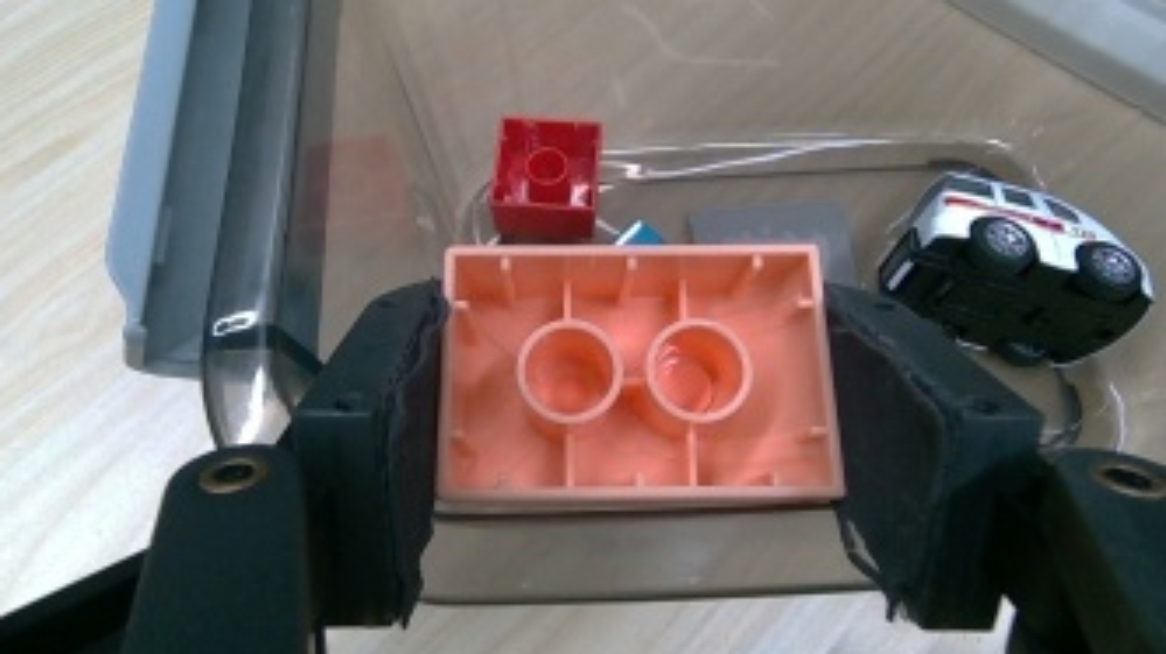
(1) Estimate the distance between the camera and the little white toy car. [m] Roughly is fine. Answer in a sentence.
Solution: The distance from the camera to the little white toy car comes out to 0.20 meters.
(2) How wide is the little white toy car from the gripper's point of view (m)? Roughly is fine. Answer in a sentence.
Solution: The real-world width of the little white toy car is close to 0.05 meters.
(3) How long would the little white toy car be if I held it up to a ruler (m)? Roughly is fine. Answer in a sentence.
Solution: End to end, the little white toy car spans about 0.06 meters.
